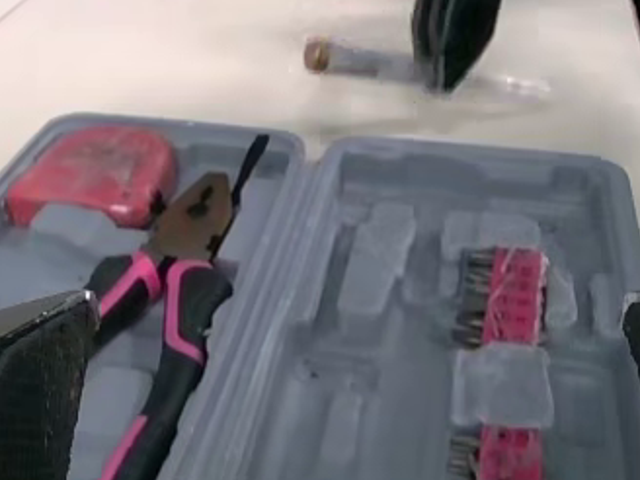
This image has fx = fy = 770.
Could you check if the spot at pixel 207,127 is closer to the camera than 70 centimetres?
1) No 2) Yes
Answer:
2
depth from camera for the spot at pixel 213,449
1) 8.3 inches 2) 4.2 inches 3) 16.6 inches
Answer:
1
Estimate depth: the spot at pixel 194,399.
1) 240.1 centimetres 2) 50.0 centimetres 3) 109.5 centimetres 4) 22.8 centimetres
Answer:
4
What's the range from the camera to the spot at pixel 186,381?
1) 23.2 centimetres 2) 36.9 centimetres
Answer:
1
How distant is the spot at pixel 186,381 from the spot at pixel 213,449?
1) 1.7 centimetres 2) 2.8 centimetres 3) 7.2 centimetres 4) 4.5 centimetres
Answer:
2
